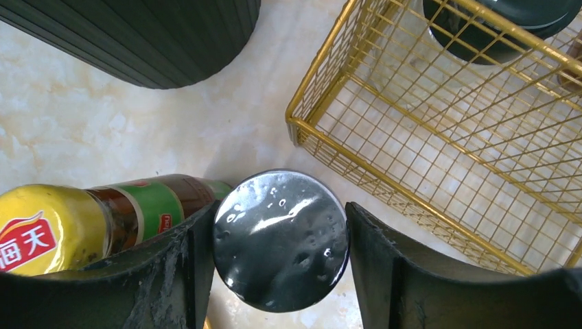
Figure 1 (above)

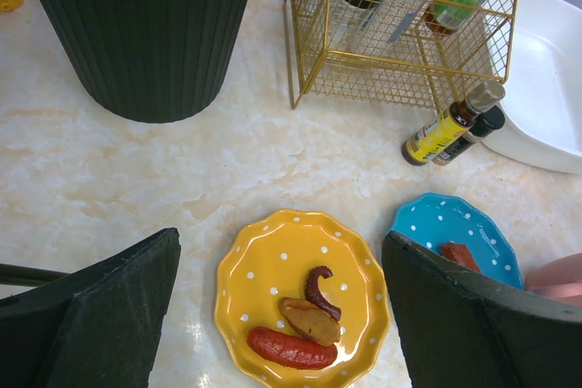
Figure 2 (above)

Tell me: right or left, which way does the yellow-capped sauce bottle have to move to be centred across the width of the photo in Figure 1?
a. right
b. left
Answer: a
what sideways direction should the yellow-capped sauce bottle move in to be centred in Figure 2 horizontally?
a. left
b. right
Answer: a
